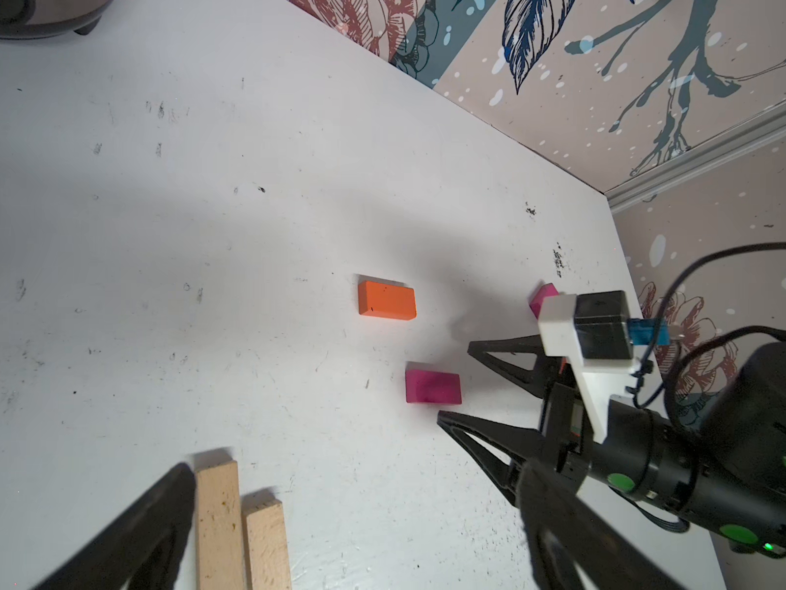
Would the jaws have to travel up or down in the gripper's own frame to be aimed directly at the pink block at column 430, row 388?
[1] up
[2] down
[2]
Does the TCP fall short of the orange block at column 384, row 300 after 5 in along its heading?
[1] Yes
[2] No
[1]
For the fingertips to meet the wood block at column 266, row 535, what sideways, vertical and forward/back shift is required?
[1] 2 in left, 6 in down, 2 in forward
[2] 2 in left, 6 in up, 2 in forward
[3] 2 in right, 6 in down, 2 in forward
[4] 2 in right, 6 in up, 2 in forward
[1]
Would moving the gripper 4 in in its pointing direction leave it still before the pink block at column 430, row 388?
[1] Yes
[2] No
[1]
